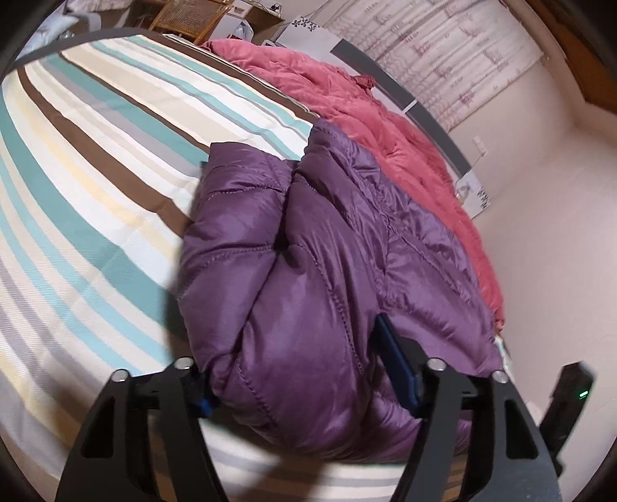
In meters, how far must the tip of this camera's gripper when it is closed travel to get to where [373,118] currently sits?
0.752

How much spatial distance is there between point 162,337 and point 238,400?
0.062 meters

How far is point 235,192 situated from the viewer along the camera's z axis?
0.386 feet

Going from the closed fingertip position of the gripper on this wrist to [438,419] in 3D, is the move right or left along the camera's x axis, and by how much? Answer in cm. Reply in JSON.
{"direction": "right", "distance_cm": 3.5}

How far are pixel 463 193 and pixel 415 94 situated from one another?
1.193 metres

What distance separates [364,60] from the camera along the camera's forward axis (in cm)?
160.5

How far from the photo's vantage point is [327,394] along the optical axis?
8.0cm

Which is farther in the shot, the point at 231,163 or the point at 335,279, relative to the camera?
the point at 231,163

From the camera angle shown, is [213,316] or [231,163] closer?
[213,316]

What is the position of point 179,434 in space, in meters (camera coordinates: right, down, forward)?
(-0.032, 0.044, 0.040)

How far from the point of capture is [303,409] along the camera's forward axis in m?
0.074

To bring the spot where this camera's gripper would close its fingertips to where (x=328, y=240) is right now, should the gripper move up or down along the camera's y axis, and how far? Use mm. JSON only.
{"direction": "up", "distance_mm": 44}

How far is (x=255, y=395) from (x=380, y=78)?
2490 mm

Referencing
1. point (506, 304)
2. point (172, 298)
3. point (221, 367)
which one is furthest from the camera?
point (506, 304)

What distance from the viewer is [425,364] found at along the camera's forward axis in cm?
6.9

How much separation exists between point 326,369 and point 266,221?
0.074 metres

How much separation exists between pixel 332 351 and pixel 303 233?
55mm

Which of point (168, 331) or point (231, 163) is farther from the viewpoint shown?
point (231, 163)

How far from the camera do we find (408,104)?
178.0 centimetres

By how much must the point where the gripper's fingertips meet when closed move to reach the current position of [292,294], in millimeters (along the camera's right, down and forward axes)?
(-6, -21, -39)

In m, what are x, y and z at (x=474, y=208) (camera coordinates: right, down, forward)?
(1.967, -0.587, 2.219)

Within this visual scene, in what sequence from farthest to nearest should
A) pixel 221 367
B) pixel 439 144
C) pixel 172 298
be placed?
pixel 439 144
pixel 172 298
pixel 221 367

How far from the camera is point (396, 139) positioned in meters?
0.728

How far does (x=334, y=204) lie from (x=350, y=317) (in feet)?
0.229

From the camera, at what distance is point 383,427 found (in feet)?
0.261

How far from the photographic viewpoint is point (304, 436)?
2.86 inches

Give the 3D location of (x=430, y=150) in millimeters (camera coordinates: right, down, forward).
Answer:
(1068, -936, 1693)
